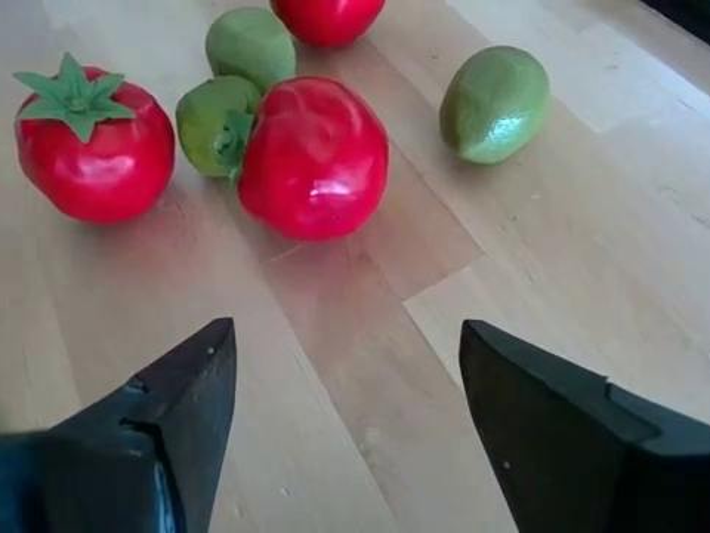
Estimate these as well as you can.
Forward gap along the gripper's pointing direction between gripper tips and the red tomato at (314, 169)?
Around 9 cm to go.
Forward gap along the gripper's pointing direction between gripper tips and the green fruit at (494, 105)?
Around 14 cm to go.
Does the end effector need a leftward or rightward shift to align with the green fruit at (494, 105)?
Right, as far as I can tell.
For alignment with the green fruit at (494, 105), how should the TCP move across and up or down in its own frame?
Shift 8 cm right and 5 cm up.
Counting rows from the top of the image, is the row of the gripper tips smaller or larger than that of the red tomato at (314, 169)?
The row number is larger for the gripper tips.
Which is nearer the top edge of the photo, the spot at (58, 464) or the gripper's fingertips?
The gripper's fingertips are closer to the top edge than the spot at (58, 464).
